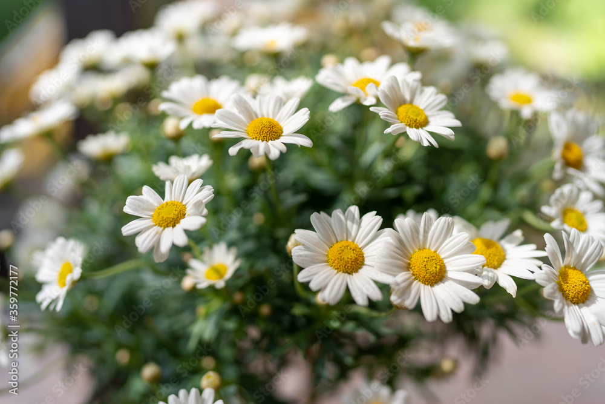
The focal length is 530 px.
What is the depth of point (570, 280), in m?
0.195
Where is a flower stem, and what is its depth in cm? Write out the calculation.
Pixel: (116, 269)
Edge pixels: (82, 277), (146, 261)
Apparent span = √((146 - 82)² + (277 - 261)²) = 66 px
Actual span ≈ 2.9 cm
Distance from the camera = focal length × actual span / apparent span = 530 × 2.9 / 66 = 23.3 cm
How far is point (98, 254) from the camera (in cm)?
30.8
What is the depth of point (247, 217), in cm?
26.0
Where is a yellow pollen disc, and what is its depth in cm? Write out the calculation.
Pixel: (427, 266)
Edge pixels: (412, 254), (441, 280)
Apparent span = √((441 - 412)² + (280 - 254)²) = 39 px
Actual span ≈ 1.4 cm
Distance from the camera = focal length × actual span / apparent span = 530 × 1.4 / 39 = 19.0 cm
